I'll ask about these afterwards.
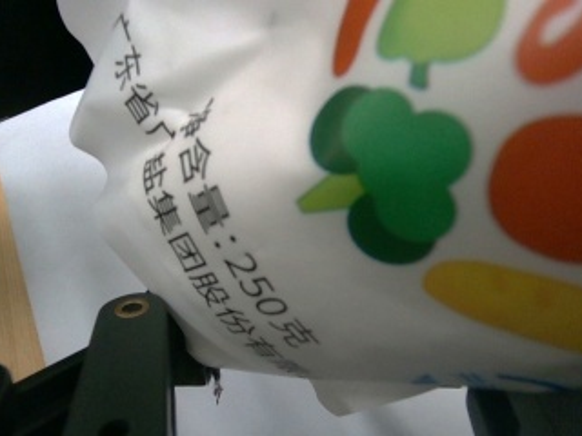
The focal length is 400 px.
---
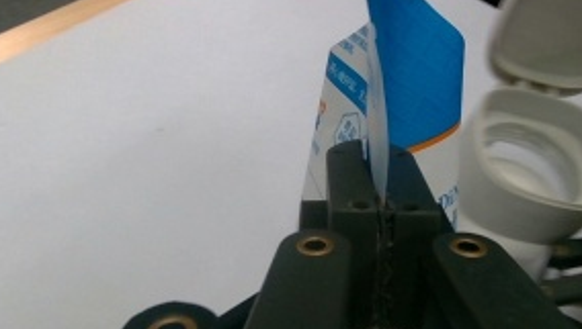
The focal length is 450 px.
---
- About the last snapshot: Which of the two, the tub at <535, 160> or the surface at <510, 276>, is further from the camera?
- Looks like the tub at <535, 160>.
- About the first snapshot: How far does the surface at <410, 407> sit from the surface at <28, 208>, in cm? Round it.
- ~23 cm
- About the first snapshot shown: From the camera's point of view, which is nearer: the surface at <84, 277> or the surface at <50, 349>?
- The closer one is the surface at <50, 349>.
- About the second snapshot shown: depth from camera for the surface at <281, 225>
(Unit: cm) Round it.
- 29 cm or so.
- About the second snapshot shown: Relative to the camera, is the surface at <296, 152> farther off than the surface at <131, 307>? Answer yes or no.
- Yes.
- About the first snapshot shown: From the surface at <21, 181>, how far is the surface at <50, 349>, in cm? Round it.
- I get 15 cm.
